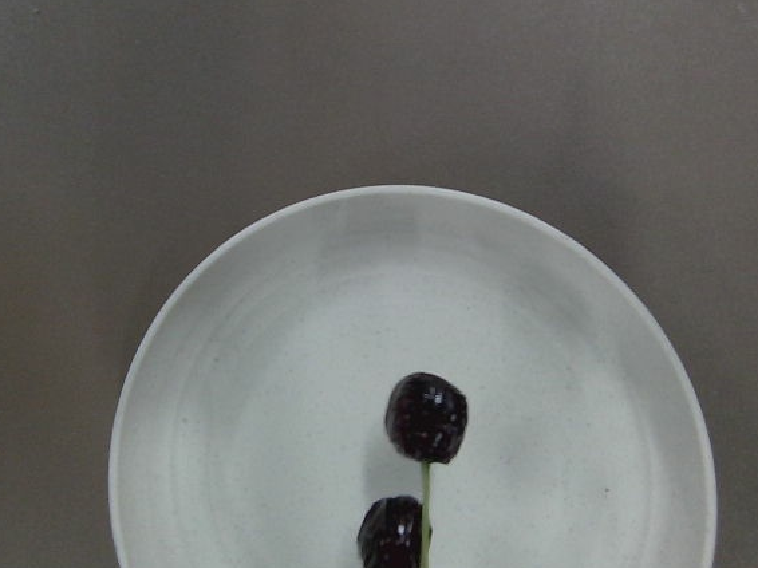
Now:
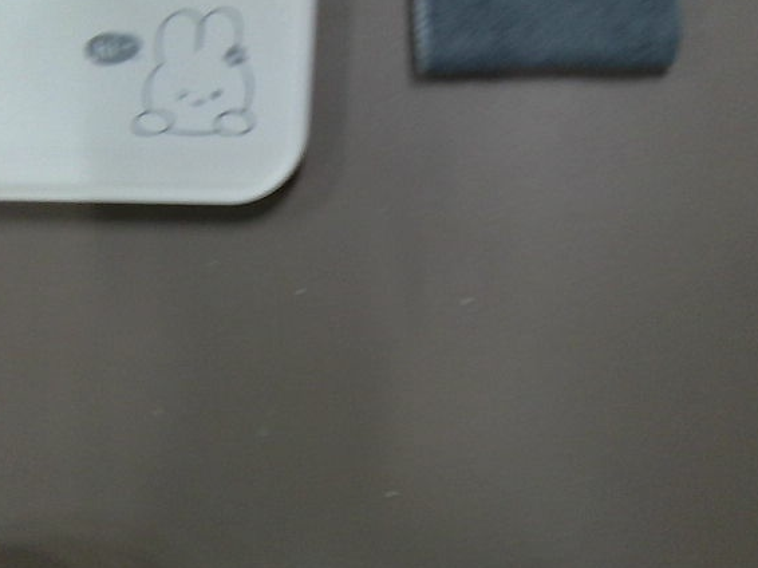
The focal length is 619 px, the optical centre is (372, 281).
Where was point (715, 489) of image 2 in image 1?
out of view
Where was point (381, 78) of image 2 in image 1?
out of view
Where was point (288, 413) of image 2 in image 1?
out of view
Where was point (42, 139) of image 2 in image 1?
out of view
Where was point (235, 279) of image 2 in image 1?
out of view
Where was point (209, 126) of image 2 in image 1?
out of view
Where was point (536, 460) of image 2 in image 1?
out of view
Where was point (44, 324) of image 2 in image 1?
out of view
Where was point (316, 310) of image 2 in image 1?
out of view
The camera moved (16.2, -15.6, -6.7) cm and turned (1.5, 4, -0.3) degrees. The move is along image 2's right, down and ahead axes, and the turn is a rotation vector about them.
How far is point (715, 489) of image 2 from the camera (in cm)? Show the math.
In image 1: out of view, so can't triangulate
Depth ≈ 27.7 cm
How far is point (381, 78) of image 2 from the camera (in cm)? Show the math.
In image 1: out of view, so can't triangulate
Depth ≈ 30.0 cm
